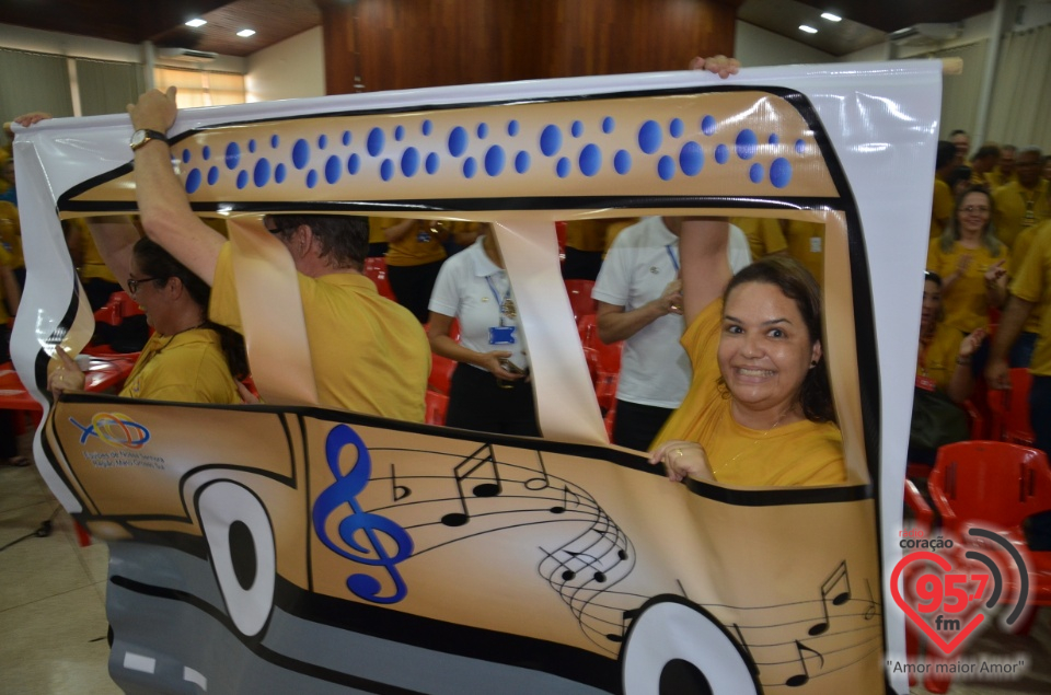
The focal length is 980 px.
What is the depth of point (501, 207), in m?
2.05
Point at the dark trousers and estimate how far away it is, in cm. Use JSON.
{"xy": [491, 404], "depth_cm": 315.7}
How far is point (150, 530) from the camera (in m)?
2.62
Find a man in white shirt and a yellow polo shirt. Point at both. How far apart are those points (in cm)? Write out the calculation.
Man in white shirt: pixel (648, 322), depth ~ 299.4 cm
Yellow polo shirt: pixel (349, 342), depth ~ 232.7 cm
Gap in the image plane ~ 79.2 cm
Depth gap = 299.4 - 232.7 = 66.7 cm
Total distance = sqrt(gap in the image plane**2 + depth gap**2) = sqrt(79.2**2 + 66.7**2) = 103.5 cm
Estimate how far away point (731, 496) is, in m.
1.93
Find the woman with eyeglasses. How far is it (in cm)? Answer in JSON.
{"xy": [175, 327], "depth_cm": 277.3}
